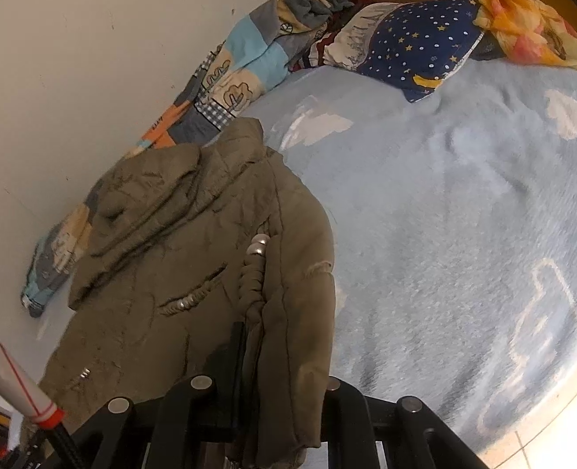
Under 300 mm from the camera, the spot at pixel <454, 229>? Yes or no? Yes.
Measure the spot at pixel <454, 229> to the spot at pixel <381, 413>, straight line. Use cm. 17.6 cm.
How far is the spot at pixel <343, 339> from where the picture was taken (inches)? 7.4 in.
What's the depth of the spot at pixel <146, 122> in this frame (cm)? 109.1 cm.
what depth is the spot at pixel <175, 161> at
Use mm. 425 mm.
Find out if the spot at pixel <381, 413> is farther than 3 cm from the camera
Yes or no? Yes.
